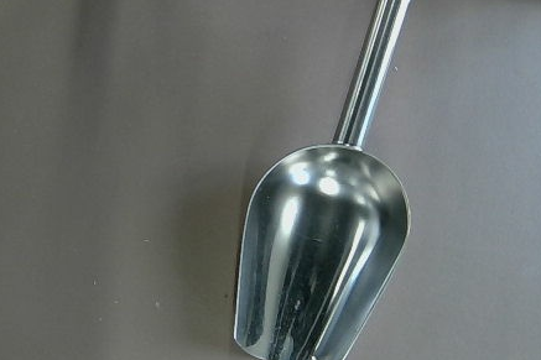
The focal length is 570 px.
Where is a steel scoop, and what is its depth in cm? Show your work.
Position in the image: (321, 259)
Edge pixels: (290, 154), (409, 214)
Apparent size = √((409 - 290)² + (214 - 154)²) = 133 px
True size ≈ 8.0 cm
Distance = focal length × true size / apparent size = 570 × 8.0 / 133 = 34.3 cm
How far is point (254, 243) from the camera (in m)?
0.359
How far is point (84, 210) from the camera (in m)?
0.378
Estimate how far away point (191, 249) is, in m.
0.380
